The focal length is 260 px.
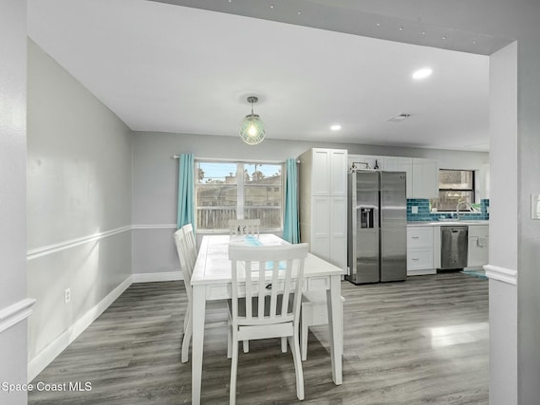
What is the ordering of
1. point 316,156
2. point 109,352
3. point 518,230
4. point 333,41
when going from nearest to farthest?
point 518,230
point 333,41
point 109,352
point 316,156

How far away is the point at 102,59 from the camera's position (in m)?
2.03

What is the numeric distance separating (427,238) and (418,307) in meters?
2.01

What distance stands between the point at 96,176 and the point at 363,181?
3748 millimetres

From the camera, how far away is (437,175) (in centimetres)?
505

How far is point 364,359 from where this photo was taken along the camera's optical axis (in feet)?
6.84

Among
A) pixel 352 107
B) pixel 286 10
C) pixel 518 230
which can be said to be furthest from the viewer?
pixel 352 107

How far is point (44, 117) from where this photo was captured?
6.36 feet

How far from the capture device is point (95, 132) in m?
2.78

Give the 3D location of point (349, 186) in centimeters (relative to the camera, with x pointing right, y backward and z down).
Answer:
(137, -442, -28)

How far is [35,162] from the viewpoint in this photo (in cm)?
185

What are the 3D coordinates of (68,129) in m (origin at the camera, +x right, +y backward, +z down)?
(-1.81, -2.27, -0.66)

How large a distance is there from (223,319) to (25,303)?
2.19 metres

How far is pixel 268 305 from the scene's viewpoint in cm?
209

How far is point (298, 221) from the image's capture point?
4613 mm

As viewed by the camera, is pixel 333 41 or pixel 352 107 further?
pixel 352 107

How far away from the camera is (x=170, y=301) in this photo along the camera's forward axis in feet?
10.8

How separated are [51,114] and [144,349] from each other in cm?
210

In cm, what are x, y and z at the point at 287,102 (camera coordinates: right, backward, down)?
(19, -296, -115)

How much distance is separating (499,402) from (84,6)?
3.12 m

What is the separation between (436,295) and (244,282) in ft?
10.8

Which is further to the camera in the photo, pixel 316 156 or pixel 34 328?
pixel 316 156

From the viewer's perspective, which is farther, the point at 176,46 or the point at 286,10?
the point at 176,46
